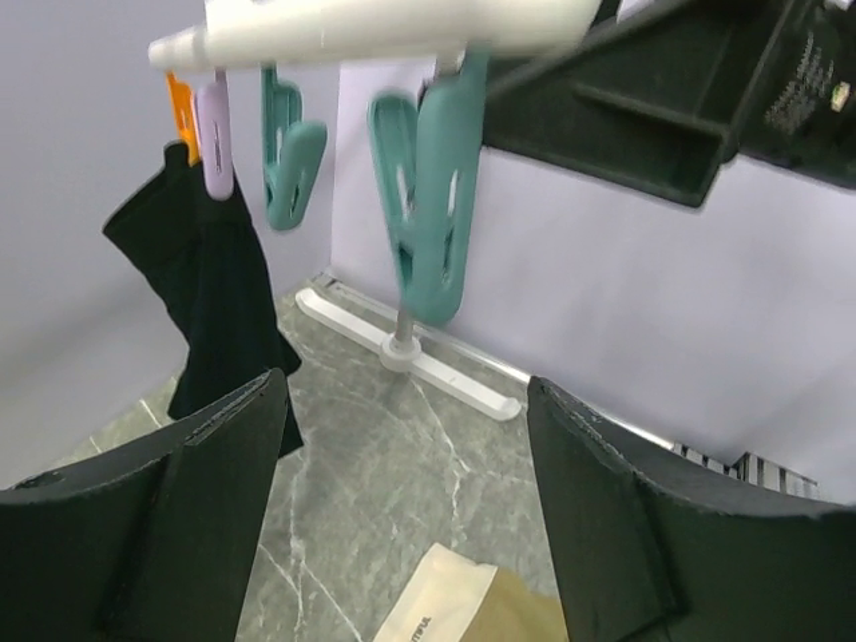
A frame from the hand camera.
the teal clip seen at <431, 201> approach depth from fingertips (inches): 0.8
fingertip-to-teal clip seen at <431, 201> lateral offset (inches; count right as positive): +0.3
